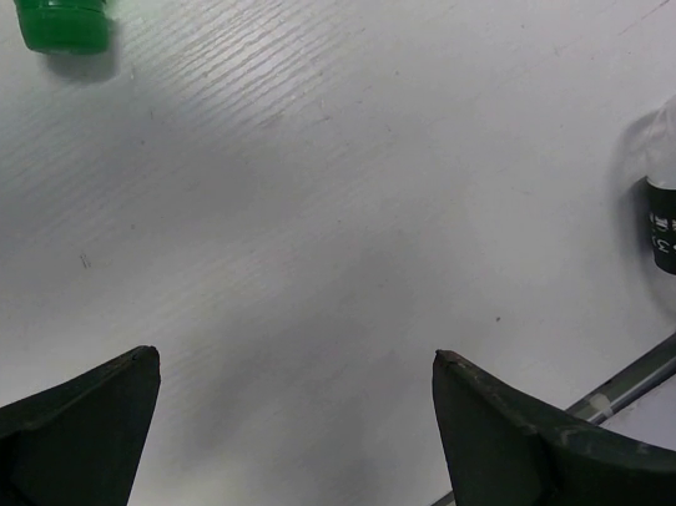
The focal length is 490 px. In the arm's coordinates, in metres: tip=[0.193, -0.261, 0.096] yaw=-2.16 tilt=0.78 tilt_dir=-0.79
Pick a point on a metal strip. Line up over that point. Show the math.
Metal strip: pixel (671, 355)
Where the gripper would land: (267, 317)
Offset right in the picture ≈ 0.222 m
Offset up in the picture ≈ -0.027 m
Picture right, in the arm's axes = (cos(yaw), sin(yaw)) = (cos(-2.16), sin(-2.16)) = (-0.556, -0.831)
Picture up, in the arm's axes = (-sin(yaw), cos(yaw)) = (0.831, -0.556)
Move = offset right × picture right + offset up × picture up = 0.222 × (-0.556, -0.831) + (-0.027) × (0.831, -0.556) = (-0.146, -0.169) m
New position = tip + move = (0.193, -0.261) + (-0.146, -0.169) = (0.047, -0.430) m
Distance to move = √((-0.146)² + (-0.169)²) = 0.223 m
Lined up already (within 0.02 m)? 0.223 ≥ 0.02, so no
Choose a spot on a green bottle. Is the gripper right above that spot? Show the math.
Green bottle: pixel (55, 25)
Where the gripper would land: (267, 317)
Offset right in the picture ≈ -0.078 m
Offset up in the picture ≈ 0.114 m
Picture right, in the arm's axes = (cos(yaw), sin(yaw)) = (cos(-2.16), sin(-2.16)) = (-0.556, -0.831)
Picture up, in the arm's axes = (-sin(yaw), cos(yaw)) = (0.831, -0.556)
Move = offset right × picture right + offset up × picture up = -0.078 × (-0.556, -0.831) + 0.114 × (0.831, -0.556) = (0.138, 0.001) m
New position = tip + move = (0.193, -0.261) + (0.138, 0.001) = (0.331, -0.260) m
Distance to move = √(0.138² + 0.001²) = 0.138 m
Lined up (within 0.02 m)? 0.138 ≥ 0.02, so no
